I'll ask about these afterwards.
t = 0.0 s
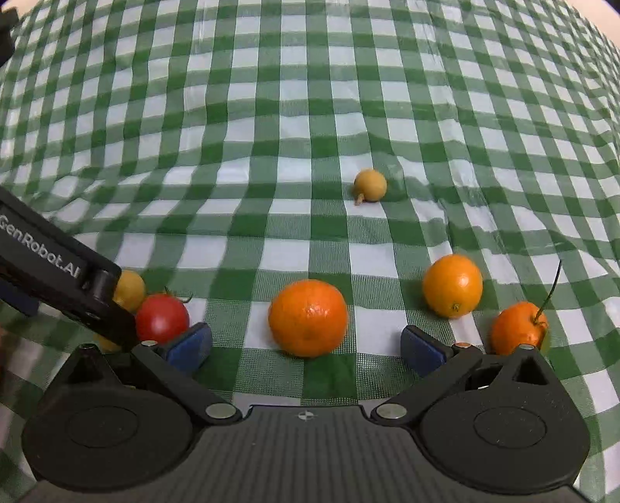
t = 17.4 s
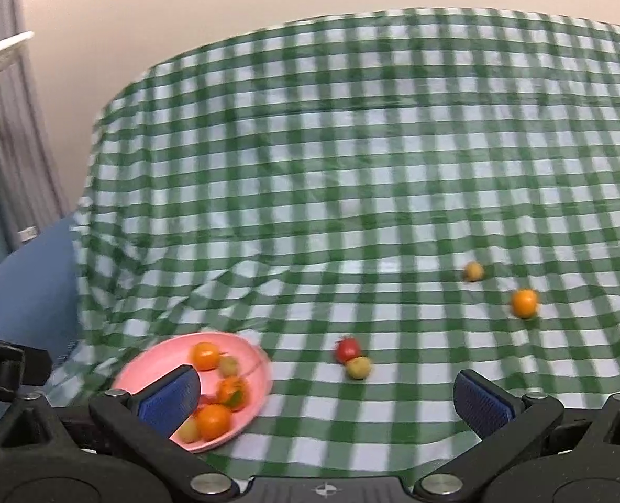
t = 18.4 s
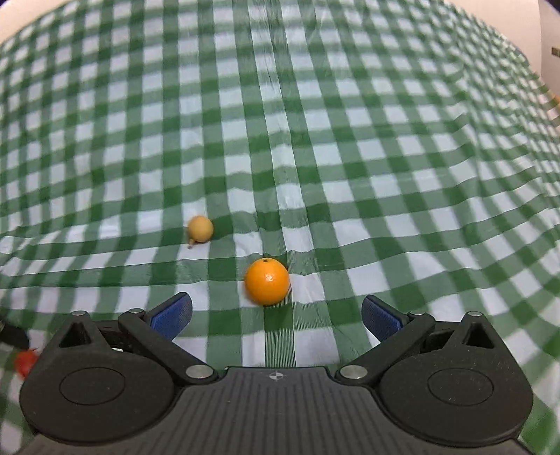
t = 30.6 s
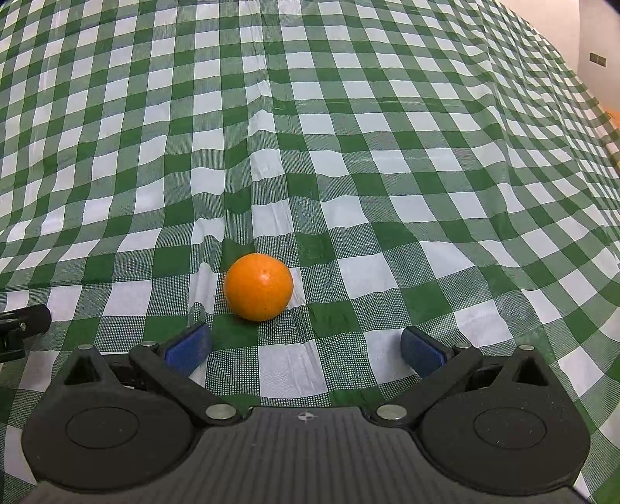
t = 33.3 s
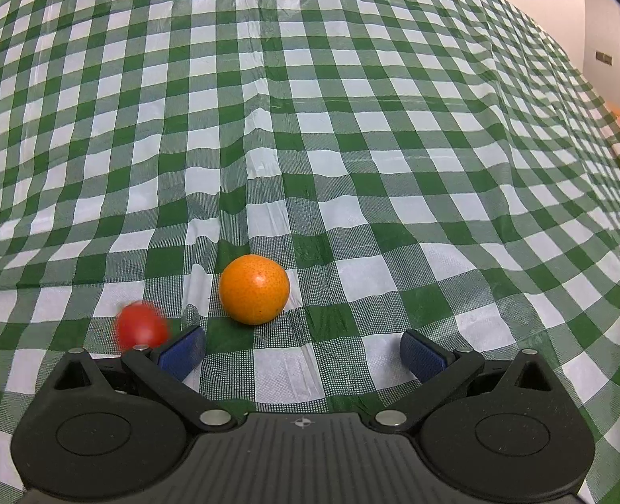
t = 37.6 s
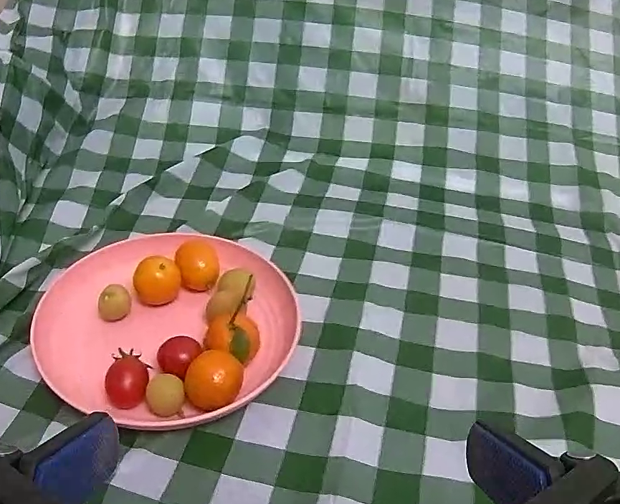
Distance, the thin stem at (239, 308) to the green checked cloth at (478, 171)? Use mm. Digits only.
338

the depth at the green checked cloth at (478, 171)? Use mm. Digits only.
581

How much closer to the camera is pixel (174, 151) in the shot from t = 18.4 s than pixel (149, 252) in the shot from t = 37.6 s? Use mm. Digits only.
119

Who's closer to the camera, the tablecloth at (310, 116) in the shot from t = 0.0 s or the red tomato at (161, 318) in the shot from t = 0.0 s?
red tomato

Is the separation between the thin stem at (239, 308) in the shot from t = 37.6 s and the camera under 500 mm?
Yes.

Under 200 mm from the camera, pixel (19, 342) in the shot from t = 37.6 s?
No.

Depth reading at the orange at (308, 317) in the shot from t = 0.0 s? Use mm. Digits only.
128

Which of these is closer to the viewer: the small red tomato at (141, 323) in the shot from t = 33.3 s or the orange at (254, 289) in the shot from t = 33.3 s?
small red tomato

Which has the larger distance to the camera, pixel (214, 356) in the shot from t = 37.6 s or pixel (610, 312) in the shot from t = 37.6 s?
pixel (610, 312) in the shot from t = 37.6 s

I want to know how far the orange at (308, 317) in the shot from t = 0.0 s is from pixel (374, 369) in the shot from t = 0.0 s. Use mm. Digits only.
45

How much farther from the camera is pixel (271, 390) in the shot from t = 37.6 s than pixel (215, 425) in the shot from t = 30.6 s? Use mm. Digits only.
303

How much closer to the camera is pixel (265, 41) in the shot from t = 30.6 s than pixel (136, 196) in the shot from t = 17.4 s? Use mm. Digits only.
413

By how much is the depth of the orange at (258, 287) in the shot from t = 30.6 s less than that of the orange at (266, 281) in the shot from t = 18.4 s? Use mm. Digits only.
55

